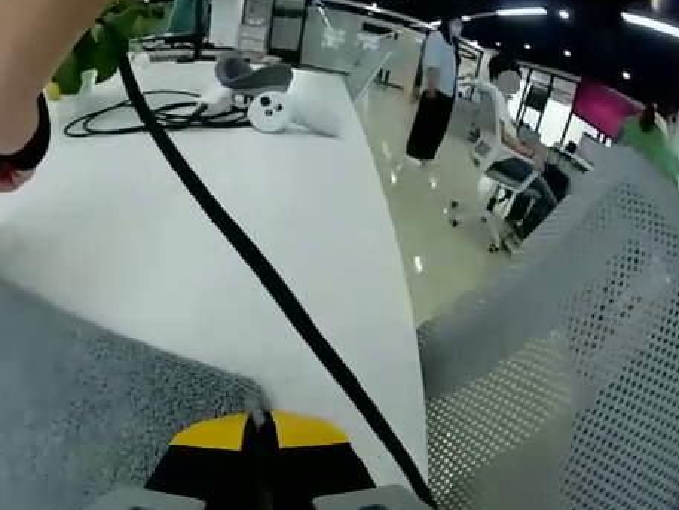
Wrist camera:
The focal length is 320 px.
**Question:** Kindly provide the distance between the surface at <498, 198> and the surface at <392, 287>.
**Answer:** The direct distance between the surface at <498, 198> and the surface at <392, 287> works out to 252.4 cm.

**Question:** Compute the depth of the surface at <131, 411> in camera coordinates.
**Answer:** Looking through the camera, the surface at <131, 411> is about 9.7 cm away.

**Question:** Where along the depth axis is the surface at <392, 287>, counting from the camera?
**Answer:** The estimated depth of the surface at <392, 287> from the camera is 21.3 cm.

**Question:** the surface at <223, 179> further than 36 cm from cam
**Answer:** no

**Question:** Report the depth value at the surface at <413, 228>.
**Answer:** In camera coordinates, the surface at <413, 228> has a depth of 210.5 cm.

